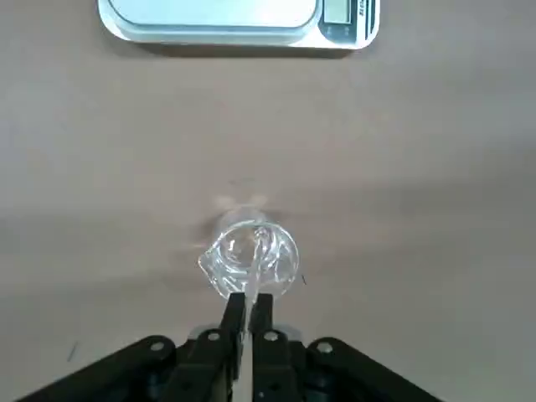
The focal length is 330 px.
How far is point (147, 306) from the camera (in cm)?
27.5
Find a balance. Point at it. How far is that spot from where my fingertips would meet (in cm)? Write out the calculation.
Where the fingertips would meet: pixel (252, 311), depth ≈ 15.6 cm
Balance: pixel (324, 24), depth ≈ 24.2 cm
Ahead = object depth - fingertip depth = 24.2 - 15.6 = 8.6 cm
Right of the fingertips ≈ 5.0 cm
Down from the fingertips ≈ -18.6 cm
Total distance = sqrt(ahead^2 + right^2 + down^2) = sqrt(8.6^2 + 5.0^2 + (-18.6)^2) = 21.1 cm
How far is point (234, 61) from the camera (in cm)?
25.7
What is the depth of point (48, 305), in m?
0.261
